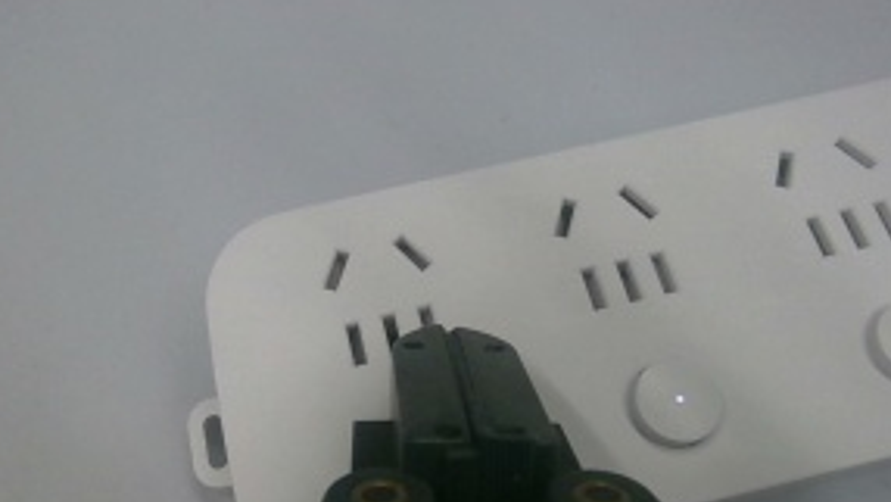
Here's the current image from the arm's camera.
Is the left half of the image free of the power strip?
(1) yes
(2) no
(1)

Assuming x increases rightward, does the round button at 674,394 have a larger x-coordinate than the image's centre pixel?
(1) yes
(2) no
(1)

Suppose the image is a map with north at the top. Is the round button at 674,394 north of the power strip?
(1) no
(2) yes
(1)

